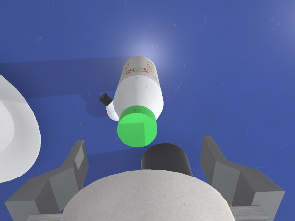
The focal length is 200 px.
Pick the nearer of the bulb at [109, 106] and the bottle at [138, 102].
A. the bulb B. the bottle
B
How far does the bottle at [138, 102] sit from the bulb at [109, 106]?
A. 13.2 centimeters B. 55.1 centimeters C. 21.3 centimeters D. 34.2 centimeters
A
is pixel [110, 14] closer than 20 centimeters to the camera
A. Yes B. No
B
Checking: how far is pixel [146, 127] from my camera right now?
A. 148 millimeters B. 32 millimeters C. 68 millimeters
A
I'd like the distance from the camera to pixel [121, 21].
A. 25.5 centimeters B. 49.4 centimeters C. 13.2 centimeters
A
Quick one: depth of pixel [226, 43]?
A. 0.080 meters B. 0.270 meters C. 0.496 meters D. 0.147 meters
B
